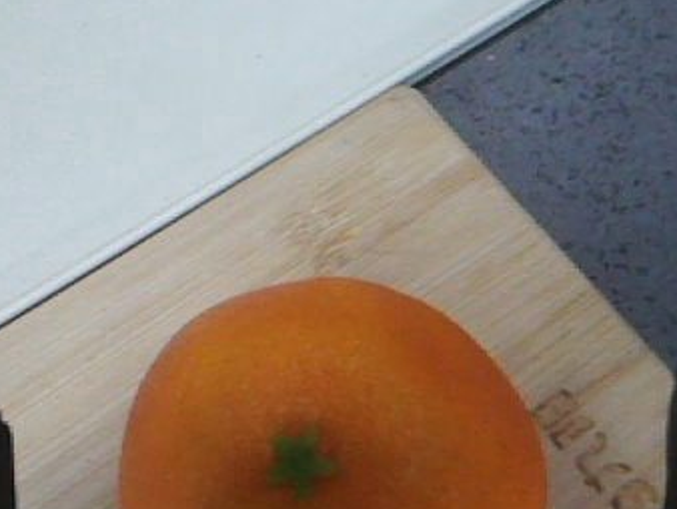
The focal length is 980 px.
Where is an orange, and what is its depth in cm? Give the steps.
Position in the image: (333, 487)
Edges: (121, 497), (543, 497)
Apparent span = 543 - 121 = 422 px
True span: about 7.0 cm
Distance from the camera = focal length * true span / apparent span = 980 * 7.0 / 422 = 16.3 cm
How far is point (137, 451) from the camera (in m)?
0.165
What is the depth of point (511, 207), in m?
0.231
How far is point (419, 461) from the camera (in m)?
0.154
